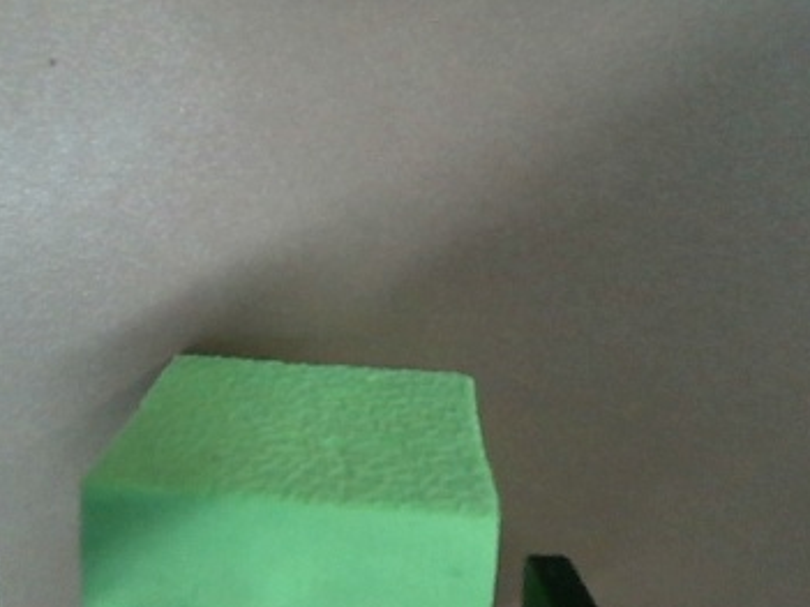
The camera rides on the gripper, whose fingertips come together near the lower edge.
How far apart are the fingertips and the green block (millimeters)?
About 47 mm

